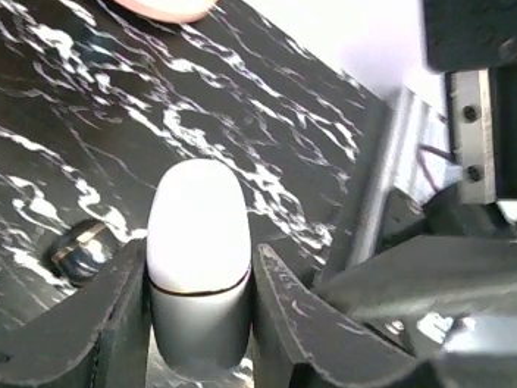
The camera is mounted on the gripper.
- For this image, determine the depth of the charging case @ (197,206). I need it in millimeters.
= 126
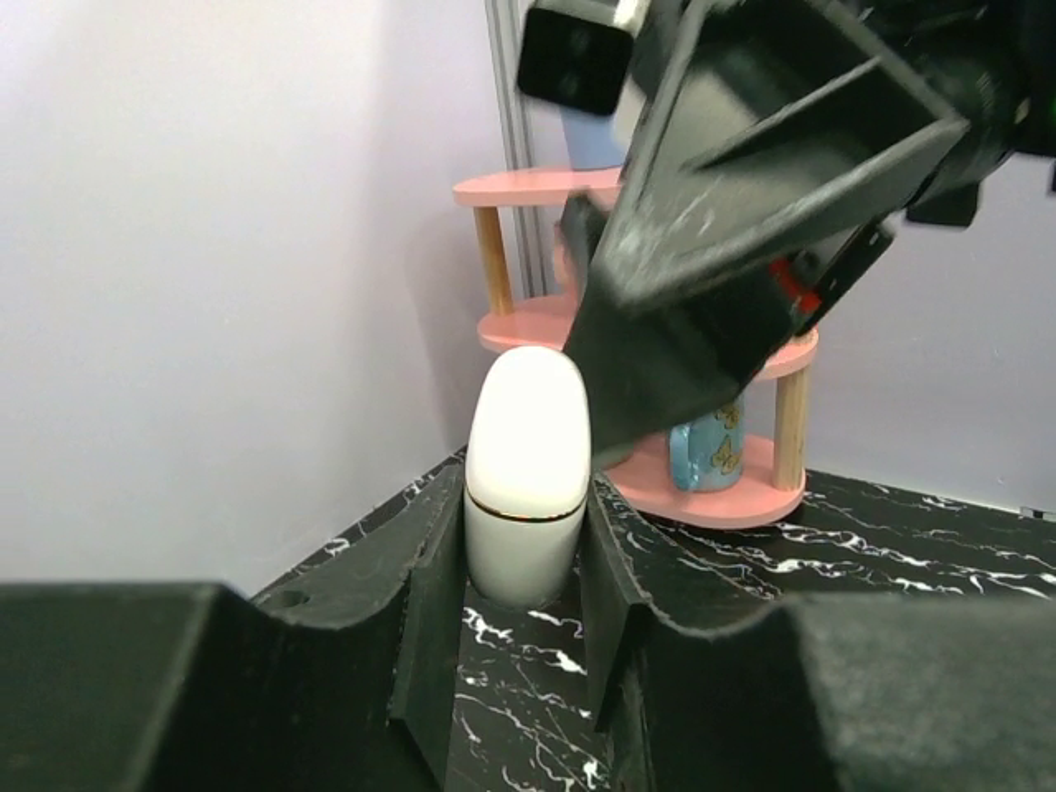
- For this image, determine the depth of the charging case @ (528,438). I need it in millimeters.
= 112
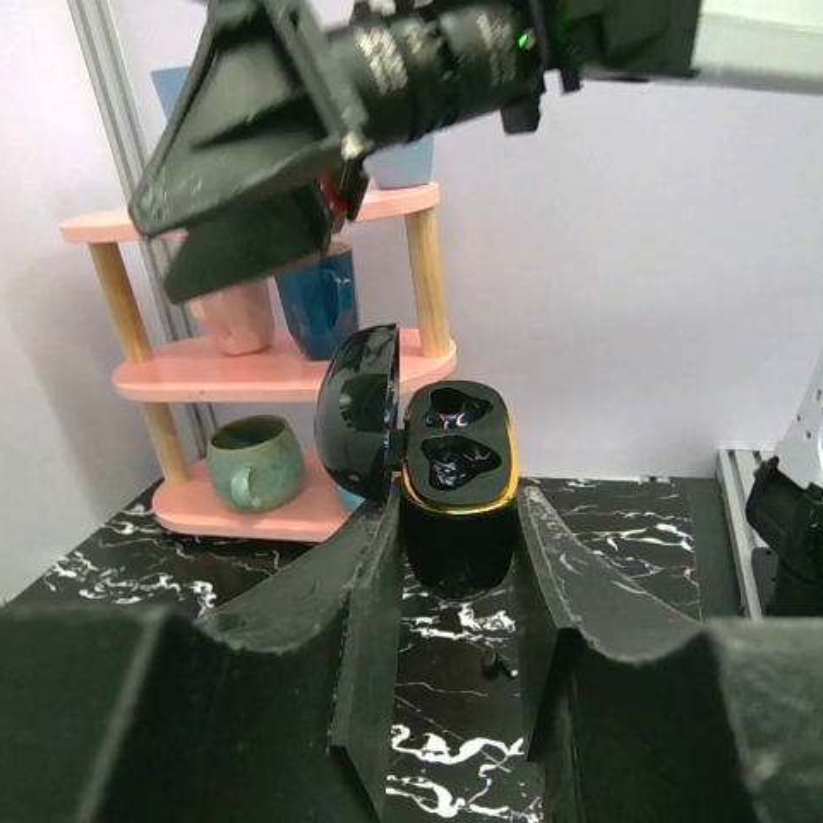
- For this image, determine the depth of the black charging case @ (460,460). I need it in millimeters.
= 133
